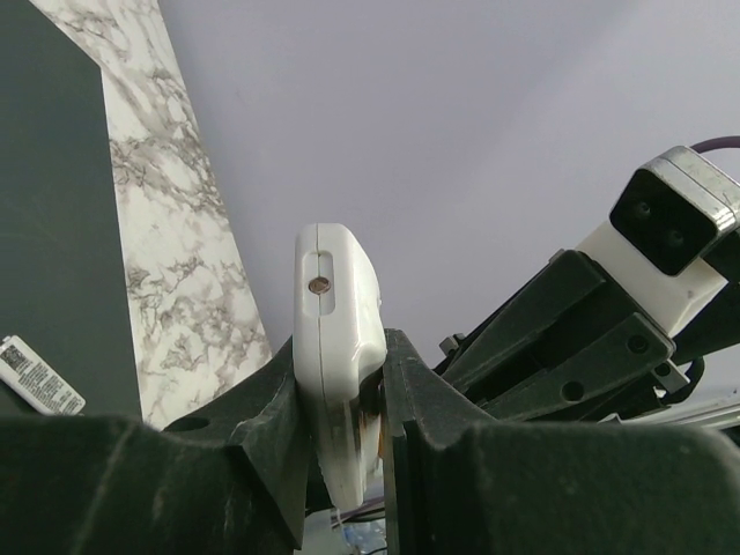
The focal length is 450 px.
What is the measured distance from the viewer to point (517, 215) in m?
0.773

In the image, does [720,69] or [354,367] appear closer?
[354,367]

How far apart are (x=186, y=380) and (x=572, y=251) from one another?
0.424 m

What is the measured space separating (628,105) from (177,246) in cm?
72.5

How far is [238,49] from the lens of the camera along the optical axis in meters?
0.756

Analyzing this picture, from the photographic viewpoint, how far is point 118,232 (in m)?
0.364

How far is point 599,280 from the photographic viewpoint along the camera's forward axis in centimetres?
19.9

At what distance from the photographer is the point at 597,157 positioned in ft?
2.459

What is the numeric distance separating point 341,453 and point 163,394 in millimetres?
383

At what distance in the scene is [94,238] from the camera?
1.087 feet

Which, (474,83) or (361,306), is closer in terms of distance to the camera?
(361,306)

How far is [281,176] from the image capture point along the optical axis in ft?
2.561

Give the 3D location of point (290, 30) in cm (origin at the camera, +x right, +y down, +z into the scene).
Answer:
(-13.7, -42.2, 75.0)

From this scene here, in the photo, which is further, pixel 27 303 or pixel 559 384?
pixel 27 303

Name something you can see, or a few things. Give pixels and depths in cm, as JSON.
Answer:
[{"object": "remote", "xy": [335, 346], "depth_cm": 9.6}]

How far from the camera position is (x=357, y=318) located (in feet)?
0.326

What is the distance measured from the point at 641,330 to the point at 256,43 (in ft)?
2.532

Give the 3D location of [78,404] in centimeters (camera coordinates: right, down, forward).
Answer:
(-17.5, 7.2, 26.6)
